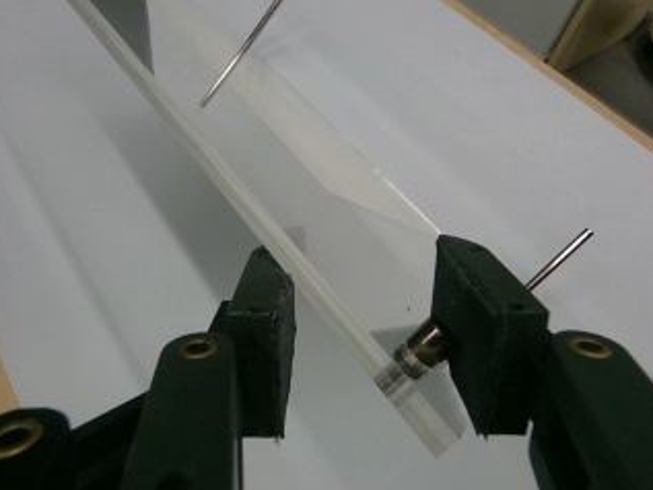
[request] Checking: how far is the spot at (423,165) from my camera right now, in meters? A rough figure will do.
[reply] ~0.35 meters
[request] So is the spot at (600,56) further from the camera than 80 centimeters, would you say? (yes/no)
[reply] Yes
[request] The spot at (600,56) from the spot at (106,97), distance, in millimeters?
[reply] ~1778 millimeters
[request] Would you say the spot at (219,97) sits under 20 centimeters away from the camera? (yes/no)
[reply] No
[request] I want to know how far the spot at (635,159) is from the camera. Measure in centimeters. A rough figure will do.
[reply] ~38 centimeters
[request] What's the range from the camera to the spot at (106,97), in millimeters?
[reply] ~352 millimeters
